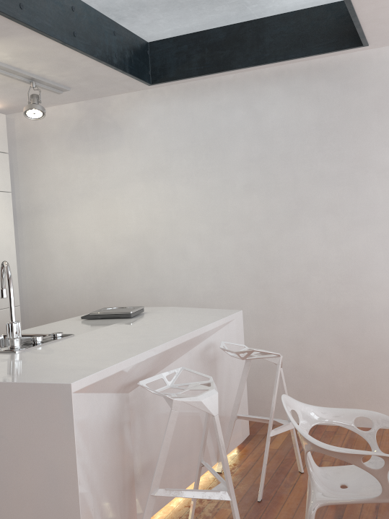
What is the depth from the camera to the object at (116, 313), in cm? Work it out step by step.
Edge pixels: (82, 316), (141, 313)
Real size across the line of sight: about 36.7 cm
Size in pixels = sqrt((141 - 82)^2 + (316 - 313)^2) = 59 px
Focal length: about 640 px
Distance = focal length * real size / size in pixels = 640 * 36.7 / 59 = 398.1 cm
